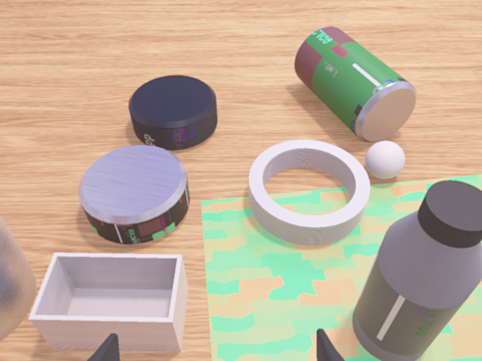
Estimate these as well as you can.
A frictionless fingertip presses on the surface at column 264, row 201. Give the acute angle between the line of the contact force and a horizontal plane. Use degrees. 90
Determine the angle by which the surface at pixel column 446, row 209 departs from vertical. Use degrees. 90
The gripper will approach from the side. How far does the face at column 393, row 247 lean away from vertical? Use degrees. 25
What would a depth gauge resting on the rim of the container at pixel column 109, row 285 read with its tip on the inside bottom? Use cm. 4.1
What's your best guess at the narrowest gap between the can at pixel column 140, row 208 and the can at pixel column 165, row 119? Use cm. 2.5
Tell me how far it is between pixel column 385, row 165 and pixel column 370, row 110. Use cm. 5.1
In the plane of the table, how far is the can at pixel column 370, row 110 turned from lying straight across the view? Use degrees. 66
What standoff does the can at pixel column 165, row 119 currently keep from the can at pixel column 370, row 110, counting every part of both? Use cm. 9.6
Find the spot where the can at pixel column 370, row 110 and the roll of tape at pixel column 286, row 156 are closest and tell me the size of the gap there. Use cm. 3.0
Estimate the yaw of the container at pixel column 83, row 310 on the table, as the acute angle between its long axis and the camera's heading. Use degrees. 88
